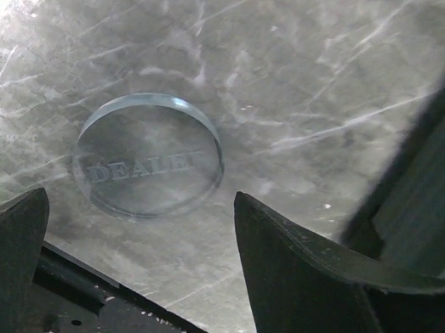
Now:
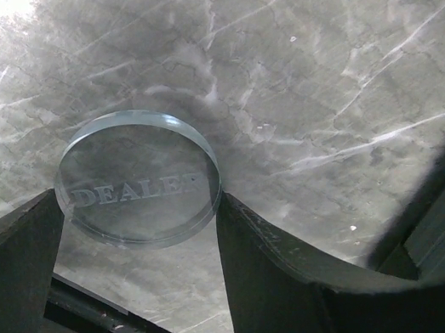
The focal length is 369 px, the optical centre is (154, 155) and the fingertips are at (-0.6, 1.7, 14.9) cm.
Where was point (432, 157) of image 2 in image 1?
[398, 141]
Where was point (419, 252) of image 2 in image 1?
[383, 228]
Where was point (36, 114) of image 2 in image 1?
[40, 91]
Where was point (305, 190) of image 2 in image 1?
[284, 169]
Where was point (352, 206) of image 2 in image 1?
[327, 186]
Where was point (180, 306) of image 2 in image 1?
[168, 279]
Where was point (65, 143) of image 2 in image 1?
[67, 120]
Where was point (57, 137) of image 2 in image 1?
[59, 113]
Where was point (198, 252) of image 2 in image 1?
[186, 227]
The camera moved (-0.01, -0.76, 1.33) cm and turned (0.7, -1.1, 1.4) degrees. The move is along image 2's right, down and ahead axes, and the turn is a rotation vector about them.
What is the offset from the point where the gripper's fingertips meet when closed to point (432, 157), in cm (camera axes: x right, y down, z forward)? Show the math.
In image 1: (398, 141)
Lens distortion: small
Corrected for the turn = (398, 141) rotated by (-0.7, 1.1, -1.4) degrees = (408, 139)
Disparity in x = 408 - 432 = -24 px
Pixels from centre = 408 - 154 = 254 px
Depth = (focal length * move right - pixels from centre * move ahead) / disparity = (369 * (-0.01) - 254 * 1.33) / (-24) = (-3.69 - 337.82) / (-24) = -341.51 / (-24) = 14.2 cm
Right of the camera ≈ 10.9 cm
Down from the camera ≈ 0.1 cm
From the fingertips = (right, down, depth) - fingertips = (10.9, 0.1, 14.2) - (-0.6, 1.7, 14.9) = (11.5, -1.6, -0.7) cm
Between the fingers? no
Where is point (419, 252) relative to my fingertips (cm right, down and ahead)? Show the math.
In image 1: (383, 228)
Lens distortion: small
Corrected for the turn = (383, 228) rotated by (-0.7, 1.1, -1.4) degrees = (395, 228)
Disparity in x = 395 - 419 = -24 px
Pixels from centre = 395 - 154 = 241 px
Depth = (focal length * move right - pixels from centre * move ahead) / disparity = (369 * (-0.01) - 241 * 1.33) / (-24) = (-3.69 - 320.53) / (-24) = -324.22 / (-24) = 13.5 cm
Right of the camera = (x - centre x) * depth / focal length = (419 - 154) * 13.5 / 369 = 9.7 cm
Down from the camera = (y - centre y) * depth / focal length = (252 - 155) * 13.5 / 369 = 3.5 cm
From the fingertips = (right, down, depth) - fingertips = (9.7, 3.5, 13.5) - (-0.6, 1.7, 14.9) = (10.3, 1.8, -1.4) cm
Between the fingers? no
